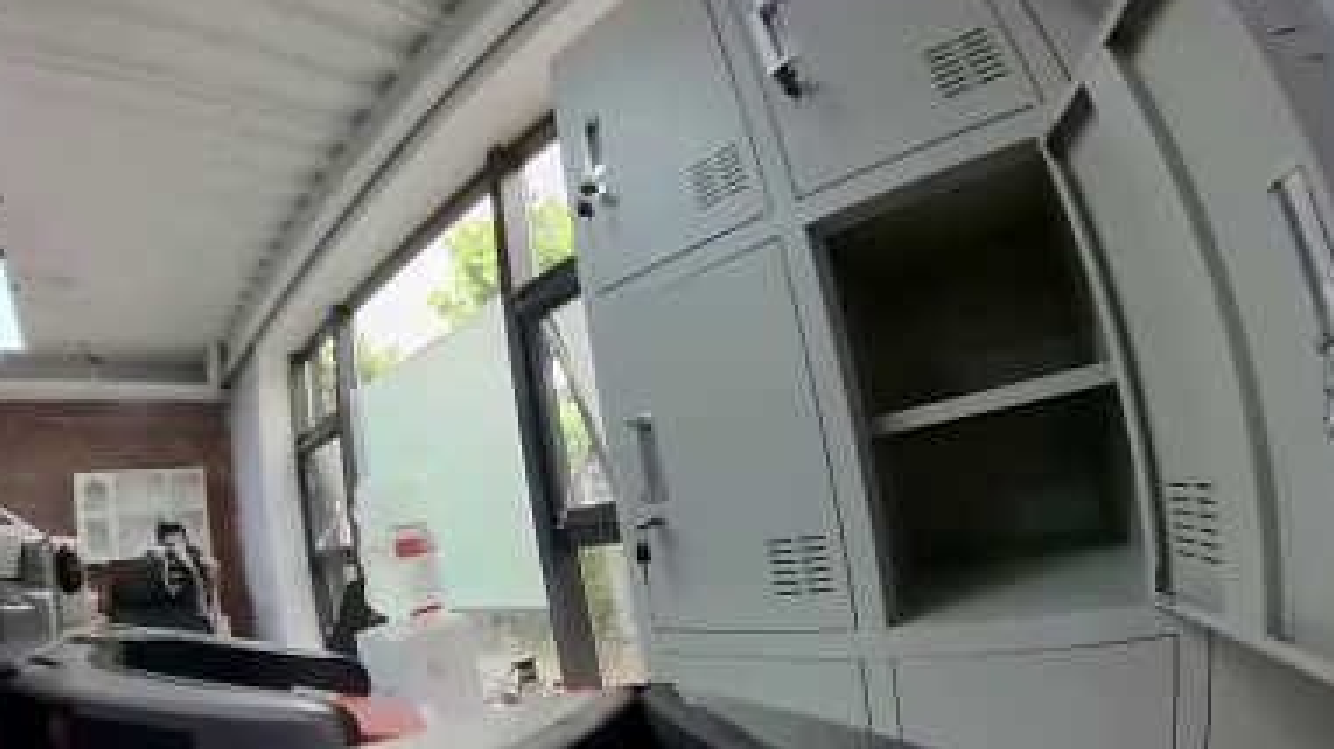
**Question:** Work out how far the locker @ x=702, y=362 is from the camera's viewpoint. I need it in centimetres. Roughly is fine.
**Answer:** Depth: 59 centimetres.

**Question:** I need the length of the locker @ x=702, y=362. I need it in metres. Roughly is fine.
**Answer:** It's 0.40 metres long.

